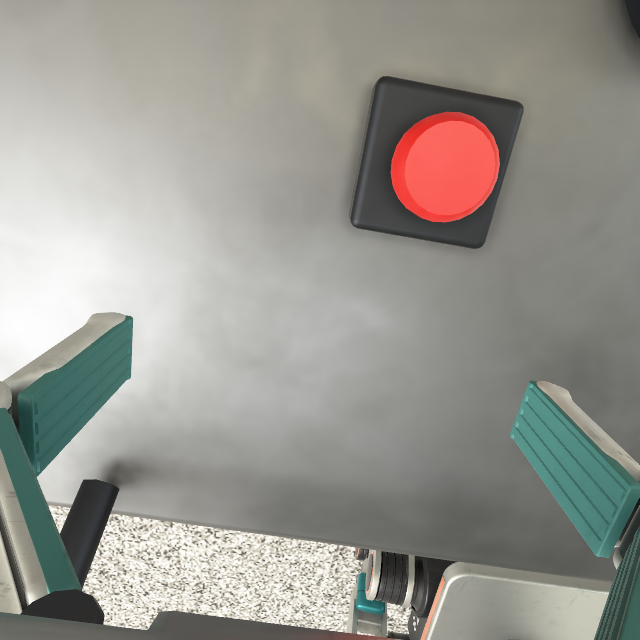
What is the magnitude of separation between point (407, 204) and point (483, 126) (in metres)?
0.05

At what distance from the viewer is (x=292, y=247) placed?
269 mm

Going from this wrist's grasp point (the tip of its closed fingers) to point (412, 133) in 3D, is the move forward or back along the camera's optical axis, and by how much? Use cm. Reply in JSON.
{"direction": "forward", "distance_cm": 3.2}

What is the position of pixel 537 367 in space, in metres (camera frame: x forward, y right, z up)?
(0.294, 0.139, -0.030)

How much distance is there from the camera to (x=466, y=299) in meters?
0.28

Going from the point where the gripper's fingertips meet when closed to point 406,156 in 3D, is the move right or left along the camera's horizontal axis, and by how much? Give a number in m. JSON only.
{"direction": "right", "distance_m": 0.034}

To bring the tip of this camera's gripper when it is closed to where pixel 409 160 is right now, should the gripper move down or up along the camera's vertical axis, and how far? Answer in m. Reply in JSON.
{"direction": "up", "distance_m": 0.092}

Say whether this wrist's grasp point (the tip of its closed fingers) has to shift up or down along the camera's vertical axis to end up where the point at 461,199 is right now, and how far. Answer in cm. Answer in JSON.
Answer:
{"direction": "up", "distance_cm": 7.6}

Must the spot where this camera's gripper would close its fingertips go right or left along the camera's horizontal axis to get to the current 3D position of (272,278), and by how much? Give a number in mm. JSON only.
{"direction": "left", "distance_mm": 32}

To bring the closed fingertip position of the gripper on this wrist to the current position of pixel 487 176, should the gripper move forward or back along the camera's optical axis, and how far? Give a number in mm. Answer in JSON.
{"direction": "forward", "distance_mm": 34}

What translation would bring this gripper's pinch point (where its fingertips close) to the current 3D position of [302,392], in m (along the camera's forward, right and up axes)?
(0.130, -0.015, -0.026)

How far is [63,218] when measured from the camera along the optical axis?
26.4 cm

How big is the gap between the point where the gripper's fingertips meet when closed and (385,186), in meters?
0.11

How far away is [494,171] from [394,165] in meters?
0.04

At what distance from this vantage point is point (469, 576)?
2.227ft

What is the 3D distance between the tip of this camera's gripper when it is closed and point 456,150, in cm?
11.5

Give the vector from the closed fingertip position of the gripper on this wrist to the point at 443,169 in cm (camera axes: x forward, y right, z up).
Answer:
(3.4, 5.1, 8.8)

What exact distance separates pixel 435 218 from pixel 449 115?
44 millimetres

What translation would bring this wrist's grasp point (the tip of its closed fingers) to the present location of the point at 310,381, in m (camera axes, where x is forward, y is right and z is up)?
(0.128, -0.010, -0.019)

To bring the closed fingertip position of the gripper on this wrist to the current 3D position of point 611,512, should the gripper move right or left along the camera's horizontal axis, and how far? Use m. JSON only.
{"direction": "right", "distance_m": 0.072}
